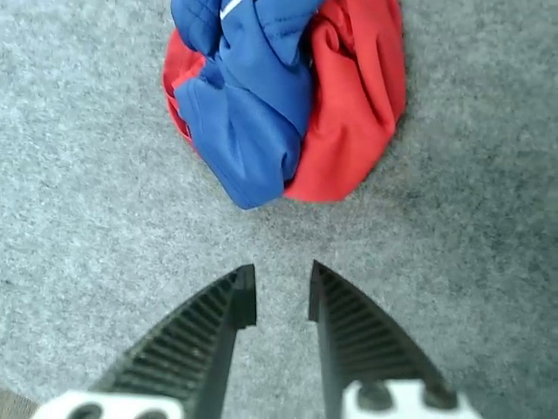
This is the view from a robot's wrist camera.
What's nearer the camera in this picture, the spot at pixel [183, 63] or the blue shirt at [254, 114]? The blue shirt at [254, 114]
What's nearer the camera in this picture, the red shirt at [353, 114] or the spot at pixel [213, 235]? The red shirt at [353, 114]
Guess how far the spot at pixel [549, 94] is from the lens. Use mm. 244mm
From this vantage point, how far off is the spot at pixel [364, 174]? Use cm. 23.7cm
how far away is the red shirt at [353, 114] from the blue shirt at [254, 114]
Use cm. 5.2cm
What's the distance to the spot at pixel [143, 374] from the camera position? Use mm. 84mm
